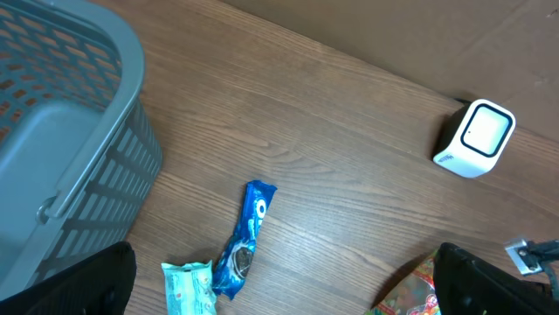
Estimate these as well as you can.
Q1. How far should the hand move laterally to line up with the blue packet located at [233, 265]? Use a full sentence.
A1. The arm's lateral step to align the jaws with the blue packet located at [233, 265] is 7.3 centimeters left.

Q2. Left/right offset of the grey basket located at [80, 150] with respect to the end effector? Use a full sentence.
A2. Measured sideways from the fingers, the position of the grey basket is 15.7 centimeters left.

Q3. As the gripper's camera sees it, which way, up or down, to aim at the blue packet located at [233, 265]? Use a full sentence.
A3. Going by the hand-eye camera, the hand must shift toward the blue packet located at [233, 265] down.

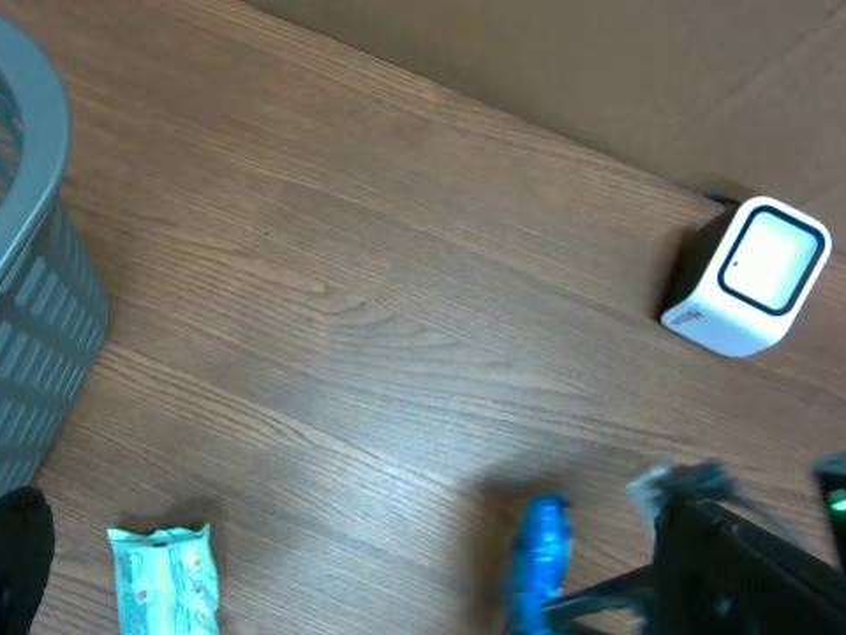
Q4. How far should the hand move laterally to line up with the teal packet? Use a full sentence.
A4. The arm's lateral step to align the jaws with the teal packet is 13.5 centimeters left.

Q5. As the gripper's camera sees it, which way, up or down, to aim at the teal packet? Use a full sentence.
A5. Going by the hand-eye camera, the hand must shift toward the teal packet down.

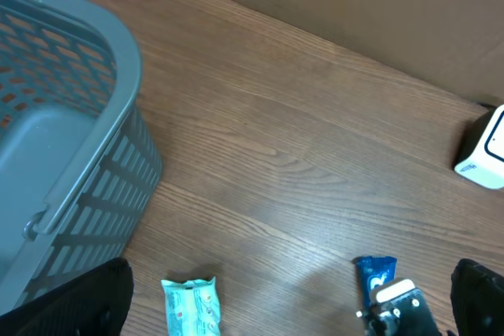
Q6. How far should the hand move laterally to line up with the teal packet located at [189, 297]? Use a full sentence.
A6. The arm's lateral step to align the jaws with the teal packet located at [189, 297] is 13.5 centimeters left.

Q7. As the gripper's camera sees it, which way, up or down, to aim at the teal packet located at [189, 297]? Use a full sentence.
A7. Going by the hand-eye camera, the hand must shift toward the teal packet located at [189, 297] down.

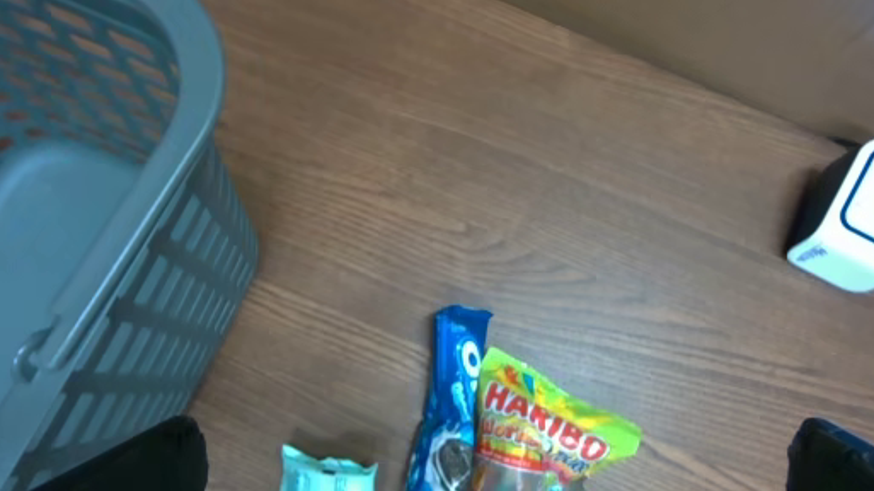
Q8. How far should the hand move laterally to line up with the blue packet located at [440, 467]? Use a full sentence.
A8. The arm's lateral step to align the jaws with the blue packet located at [440, 467] is 4.0 centimeters left.

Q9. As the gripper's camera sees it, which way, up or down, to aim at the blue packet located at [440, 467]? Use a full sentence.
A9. Going by the hand-eye camera, the hand must shift toward the blue packet located at [440, 467] down.

